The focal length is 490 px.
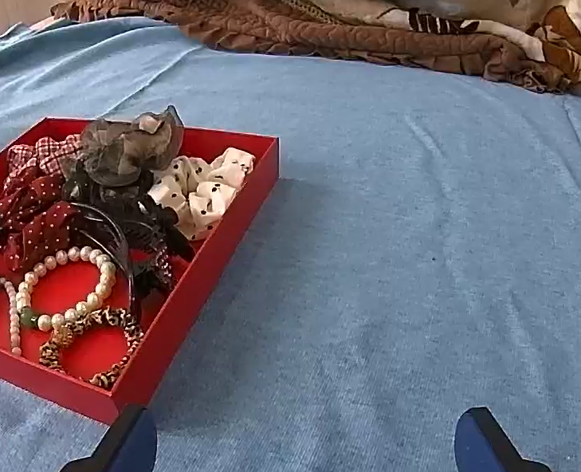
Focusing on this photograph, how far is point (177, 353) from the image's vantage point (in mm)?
252

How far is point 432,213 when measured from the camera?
0.346 m

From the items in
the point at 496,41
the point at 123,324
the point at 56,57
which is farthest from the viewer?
the point at 56,57

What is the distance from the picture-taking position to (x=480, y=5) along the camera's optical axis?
1.689ft

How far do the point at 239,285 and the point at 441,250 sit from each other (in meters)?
0.135

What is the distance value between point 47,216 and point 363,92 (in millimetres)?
351

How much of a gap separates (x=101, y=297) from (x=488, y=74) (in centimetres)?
52.1

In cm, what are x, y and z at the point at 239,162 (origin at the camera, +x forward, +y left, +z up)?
(32.2, 3.4, 4.9)

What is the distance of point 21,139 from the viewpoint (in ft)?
1.275

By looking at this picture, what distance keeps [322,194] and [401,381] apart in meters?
0.170

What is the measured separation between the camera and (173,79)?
55.5cm

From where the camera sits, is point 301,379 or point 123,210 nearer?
point 301,379

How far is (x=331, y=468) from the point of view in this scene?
19.8 cm

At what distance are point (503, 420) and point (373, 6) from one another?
1.651 feet

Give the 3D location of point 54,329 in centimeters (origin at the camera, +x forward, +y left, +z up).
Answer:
(25.4, 13.6, -5.1)

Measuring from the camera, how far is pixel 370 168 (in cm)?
39.1

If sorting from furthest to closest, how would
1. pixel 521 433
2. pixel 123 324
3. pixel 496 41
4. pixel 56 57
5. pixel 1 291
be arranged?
pixel 56 57 → pixel 496 41 → pixel 1 291 → pixel 123 324 → pixel 521 433

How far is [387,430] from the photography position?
21.3cm

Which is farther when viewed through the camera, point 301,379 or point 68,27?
point 68,27

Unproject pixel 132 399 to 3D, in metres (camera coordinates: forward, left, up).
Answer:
(0.211, 0.074, -0.075)

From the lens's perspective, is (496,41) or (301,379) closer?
(301,379)

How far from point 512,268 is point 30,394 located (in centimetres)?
30.4

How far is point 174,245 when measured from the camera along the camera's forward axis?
28.8 cm
